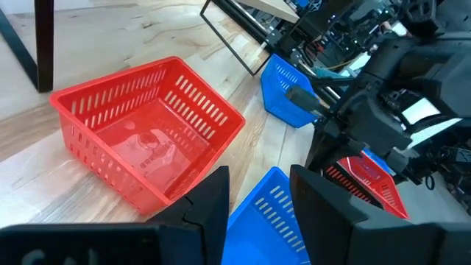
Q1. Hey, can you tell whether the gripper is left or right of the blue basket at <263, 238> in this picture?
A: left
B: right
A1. A

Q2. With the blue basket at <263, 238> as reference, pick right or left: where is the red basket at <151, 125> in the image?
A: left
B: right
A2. A

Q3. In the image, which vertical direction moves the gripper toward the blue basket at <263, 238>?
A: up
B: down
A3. B

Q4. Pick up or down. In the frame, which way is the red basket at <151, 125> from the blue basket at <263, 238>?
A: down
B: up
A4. B

